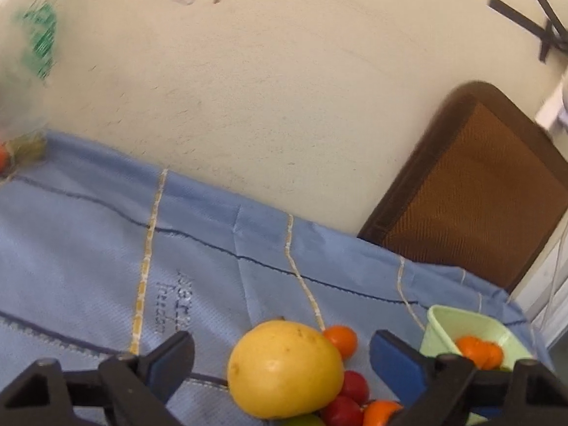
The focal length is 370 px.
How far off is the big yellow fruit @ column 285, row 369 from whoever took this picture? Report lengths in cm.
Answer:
around 17.8 cm
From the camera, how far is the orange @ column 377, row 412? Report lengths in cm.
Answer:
around 20.8 cm
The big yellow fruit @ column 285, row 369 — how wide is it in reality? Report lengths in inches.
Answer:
around 2.5 in
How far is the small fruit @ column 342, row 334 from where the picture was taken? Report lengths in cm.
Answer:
around 27.6 cm
